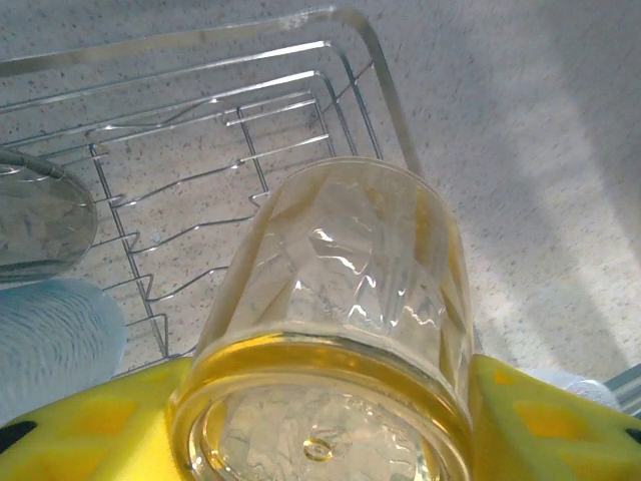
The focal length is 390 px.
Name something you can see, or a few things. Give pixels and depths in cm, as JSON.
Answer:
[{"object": "faceted tumbler", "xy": [346, 301], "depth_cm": 7.0}]

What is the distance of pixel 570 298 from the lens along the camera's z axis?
1.299 feet

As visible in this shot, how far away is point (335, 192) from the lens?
3.82 inches

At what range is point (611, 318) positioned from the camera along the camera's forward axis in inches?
16.01

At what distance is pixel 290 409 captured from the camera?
72 millimetres

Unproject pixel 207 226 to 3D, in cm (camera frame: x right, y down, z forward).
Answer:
(-9.1, -1.1, 31.5)

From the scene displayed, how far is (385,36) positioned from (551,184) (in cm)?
22.5

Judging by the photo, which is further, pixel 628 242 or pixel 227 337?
pixel 628 242

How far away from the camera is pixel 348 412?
2.75 inches

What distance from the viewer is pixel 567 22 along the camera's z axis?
41.7 centimetres

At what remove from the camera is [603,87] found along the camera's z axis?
42.4 centimetres

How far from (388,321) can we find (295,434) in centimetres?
2.9

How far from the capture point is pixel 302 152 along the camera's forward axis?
338 mm

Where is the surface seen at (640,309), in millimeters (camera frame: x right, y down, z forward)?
(346, 75, 417)

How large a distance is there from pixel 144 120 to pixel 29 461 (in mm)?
298

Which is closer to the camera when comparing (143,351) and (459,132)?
(143,351)

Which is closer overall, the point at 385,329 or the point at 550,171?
the point at 385,329

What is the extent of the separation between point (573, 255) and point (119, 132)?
0.44 m
